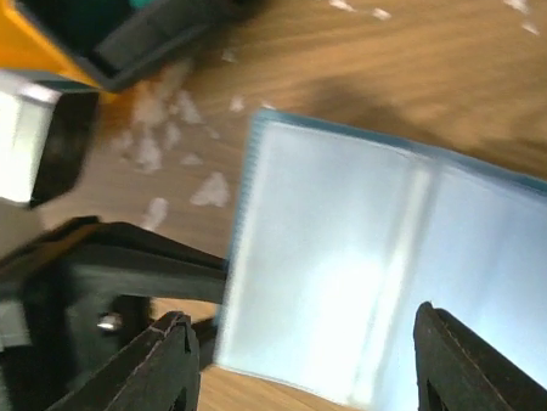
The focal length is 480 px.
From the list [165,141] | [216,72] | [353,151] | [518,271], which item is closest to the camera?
[518,271]

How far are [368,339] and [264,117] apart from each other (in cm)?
8.5

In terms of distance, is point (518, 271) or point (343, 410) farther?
point (343, 410)

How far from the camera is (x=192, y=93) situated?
268mm

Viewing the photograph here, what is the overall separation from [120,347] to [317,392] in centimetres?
7.2

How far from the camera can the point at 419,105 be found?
6.31 inches

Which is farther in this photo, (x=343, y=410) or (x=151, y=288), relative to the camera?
(x=343, y=410)

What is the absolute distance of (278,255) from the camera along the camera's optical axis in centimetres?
16.8

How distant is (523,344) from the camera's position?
0.444 feet

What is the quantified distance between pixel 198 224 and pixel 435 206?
0.15m

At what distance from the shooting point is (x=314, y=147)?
15.9 centimetres

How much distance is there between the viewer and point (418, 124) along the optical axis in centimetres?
16.1

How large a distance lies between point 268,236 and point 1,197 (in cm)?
8.8

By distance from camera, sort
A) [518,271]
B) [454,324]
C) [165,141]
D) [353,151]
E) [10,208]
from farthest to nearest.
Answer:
[165,141] → [10,208] → [353,151] → [518,271] → [454,324]

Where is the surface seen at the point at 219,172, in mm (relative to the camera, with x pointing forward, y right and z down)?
(252, -28, -18)

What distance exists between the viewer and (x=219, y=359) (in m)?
0.18

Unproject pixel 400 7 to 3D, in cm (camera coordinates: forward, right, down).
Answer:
(16.3, 4.5, -7.1)

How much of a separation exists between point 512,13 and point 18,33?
1.129 ft

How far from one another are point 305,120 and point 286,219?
3.5 centimetres

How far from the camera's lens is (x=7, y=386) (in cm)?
15.1

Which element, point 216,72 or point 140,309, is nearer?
point 140,309

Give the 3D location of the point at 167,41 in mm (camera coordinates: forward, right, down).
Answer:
(220, -50, -76)

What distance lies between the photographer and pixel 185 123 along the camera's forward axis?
0.901ft
